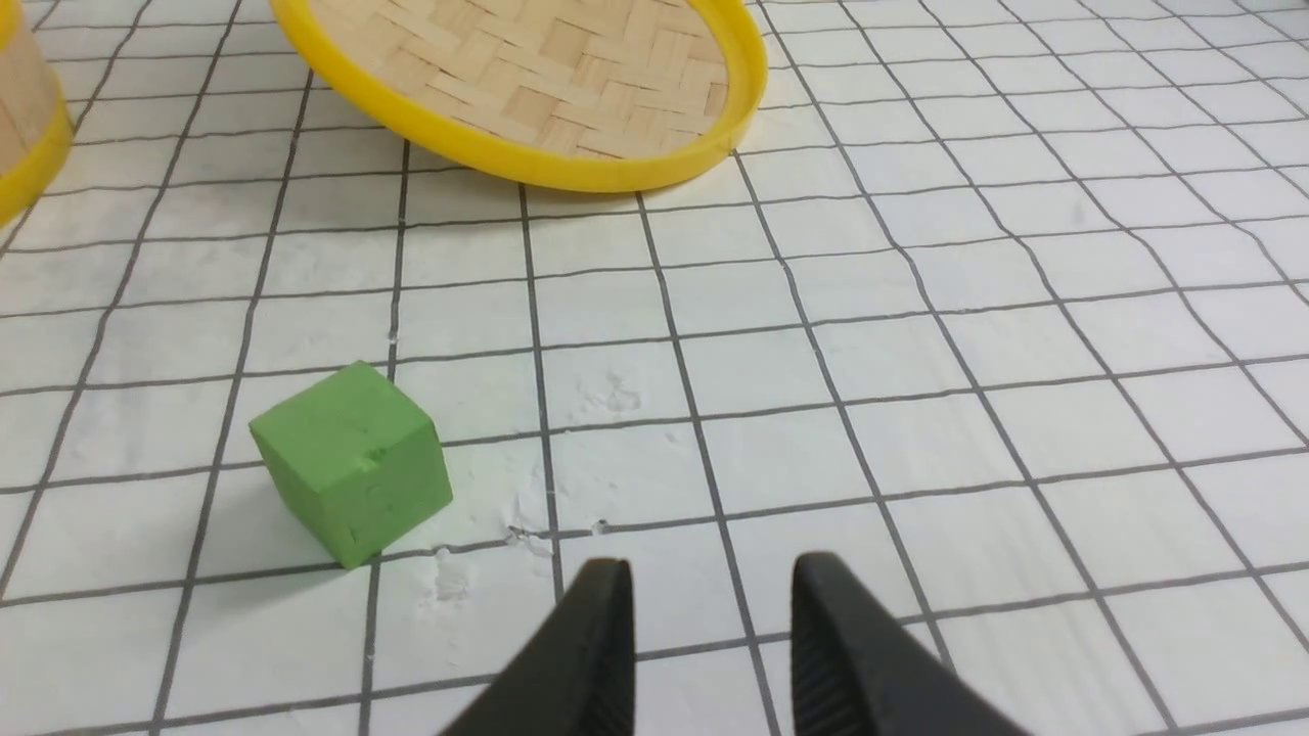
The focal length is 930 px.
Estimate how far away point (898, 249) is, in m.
0.36
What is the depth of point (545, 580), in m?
0.25
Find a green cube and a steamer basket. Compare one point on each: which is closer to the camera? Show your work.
Green cube: at (348, 443), depth ~ 23.6 cm
Steamer basket: at (584, 95), depth ~ 41.2 cm
Comparison: 23.6 < 41.2
Answer: green cube
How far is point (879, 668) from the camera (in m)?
0.09
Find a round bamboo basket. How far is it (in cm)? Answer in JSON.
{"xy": [34, 116], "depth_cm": 36.7}
